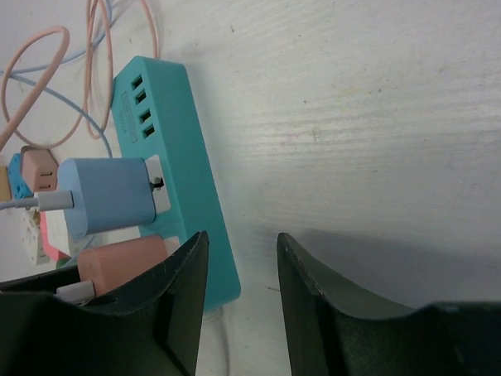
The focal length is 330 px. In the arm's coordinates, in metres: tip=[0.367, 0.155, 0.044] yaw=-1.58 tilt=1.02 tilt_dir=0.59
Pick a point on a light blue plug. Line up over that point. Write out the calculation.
Light blue plug: pixel (110, 190)
Spot straight below the gripper: (284, 230)
Gap right in the image ≈ -0.074 m
Gap up in the image ≈ 0.021 m
Image right, in the arm's axes = (cos(yaw), sin(yaw)) = (cos(-1.58), sin(-1.58)) = (-0.009, -1.000)
Image up, in the arm's axes = (-sin(yaw), cos(yaw)) = (1.000, -0.009)
Move = gap right · image right + gap up · image up = -0.074 · (-0.009, -1.000) + 0.021 · (1.000, -0.009) = (0.022, 0.074) m
Goal = tip + move = (0.367, 0.155) + (0.022, 0.074) = (0.389, 0.229) m
Length of the move = √(0.022² + 0.074²) = 0.077 m
Lined up before the move (within 0.02 m)? 0.077 ≥ 0.02, so no
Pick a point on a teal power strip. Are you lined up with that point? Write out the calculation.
Teal power strip: pixel (158, 129)
Spot straight below the gripper: (284, 230)
Gap right in the image ≈ -0.065 m
Gap up in the image ≈ 0.055 m
Image right, in the arm's axes = (cos(yaw), sin(yaw)) = (cos(-1.58), sin(-1.58)) = (-0.009, -1.000)
Image up, in the arm's axes = (-sin(yaw), cos(yaw)) = (1.000, -0.009)
Move = gap right · image right + gap up · image up = -0.065 · (-0.009, -1.000) + 0.055 · (1.000, -0.009) = (0.056, 0.065) m
Goal = tip + move = (0.367, 0.155) + (0.056, 0.065) = (0.423, 0.220) m
Length of the move = √(0.056² + 0.065²) = 0.086 m
Lined up (within 0.02 m)? 0.086 ≥ 0.02, so no
